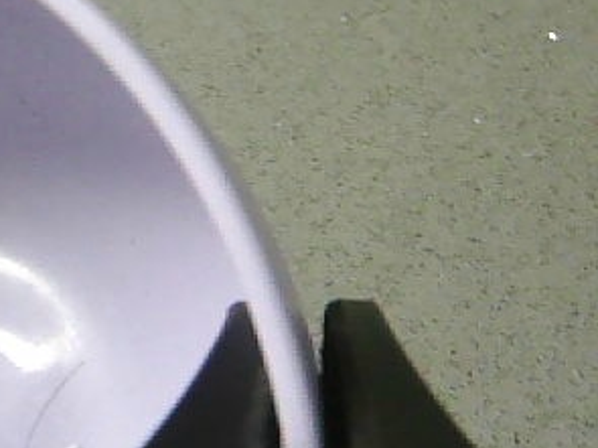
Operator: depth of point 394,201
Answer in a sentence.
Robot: The distance between the lens and point 394,201 is 64.5 centimeters.
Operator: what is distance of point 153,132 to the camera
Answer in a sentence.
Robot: Seen from the camera, point 153,132 lies at a depth of 14.2 centimeters.
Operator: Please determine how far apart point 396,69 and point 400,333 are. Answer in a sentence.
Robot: The real-world distance between point 396,69 and point 400,333 is approximately 22.7 centimeters.
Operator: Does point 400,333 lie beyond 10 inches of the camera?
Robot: yep
